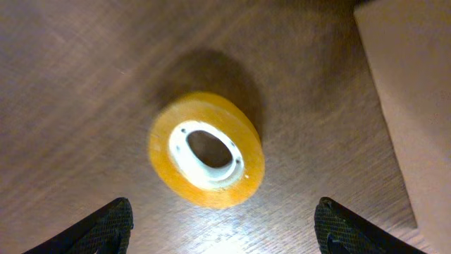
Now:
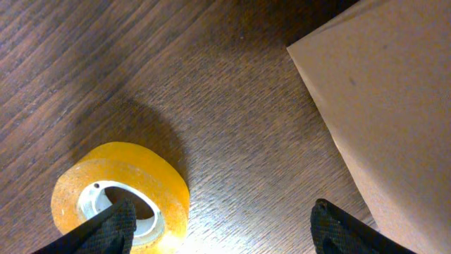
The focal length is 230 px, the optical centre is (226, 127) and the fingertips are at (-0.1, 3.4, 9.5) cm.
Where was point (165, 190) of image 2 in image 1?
[248, 135]
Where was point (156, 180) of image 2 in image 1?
[242, 125]
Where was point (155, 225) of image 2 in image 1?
[233, 171]
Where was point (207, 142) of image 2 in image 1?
[285, 97]
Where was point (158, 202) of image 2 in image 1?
[240, 146]
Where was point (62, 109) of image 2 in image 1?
[159, 60]
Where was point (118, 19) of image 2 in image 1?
out of view
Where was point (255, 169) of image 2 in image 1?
[328, 128]
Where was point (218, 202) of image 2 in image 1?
[288, 159]
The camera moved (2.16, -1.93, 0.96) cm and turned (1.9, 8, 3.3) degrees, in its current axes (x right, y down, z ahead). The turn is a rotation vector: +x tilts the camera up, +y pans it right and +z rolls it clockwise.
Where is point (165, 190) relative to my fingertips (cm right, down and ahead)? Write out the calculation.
Match in image 1: (248, 135)
Lens distortion: small
Without the rotation = (248, 135) rotated by (-1.9, -8, -3.3) degrees = (216, 142)
Disparity in x = 216 − 165 = 51 px
Pixels from centre = 216 − 226 = -10 px
Depth = (focal length × move right − pixels from centre × move ahead) / disparity = (230 × 2.16 − (-10) × 0.96) / 51 = (496.8 − (-9.6)) / 51 = 506.4 / 51 = 9.9 cm
Right of the camera = (x − centre x) × depth / focal length = (165 − 226) × 9.9 / 230 = -2.6 cm
Down from the camera = (y − centre y) × depth / focal length = (190 − 127) × 9.9 / 230 = 2.7 cm
Offset = (right, down, depth) − fingertips = (-2.6, 2.7, 9.9) − (-0.1, 3.4, 9.5) = (-2.5, -0.7, 0.4) cm
Is that point where the fingertips would close? maybe
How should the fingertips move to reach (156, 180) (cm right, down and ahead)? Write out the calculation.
Match in image 1: (242, 125)
Lens distortion: small
Without the rotation = (242, 125) rotated by (-1.9, -8, -3.3) degrees = (210, 133)
Disparity in x = 210 − 156 = 54 px
Pixels from centre = 210 − 226 = -16 px
Depth = (focal length × move right − pixels from centre × move ahead) / disparity = (230 × 2.16 − (-16) × 0.96) / 54 = (496.8 − (-15.36)) / 54 = 512.16 / 54 = 9.5 cm
Right of the camera = (x − centre x) × depth / focal length = (156 − 226) × 9.5 / 230 = -2.9 cm
Down from the camera = (y − centre y) × depth / focal length = (180 − 127) × 9.5 / 230 = 2.2 cm
Offset = (right, down, depth) − fingertips = (-2.9, 2.2, 9.5) − (-0.1, 3.4, 9.5) = (-2.8, -1.2, 0.0) cm
Is that point where the fingertips would close? maybe
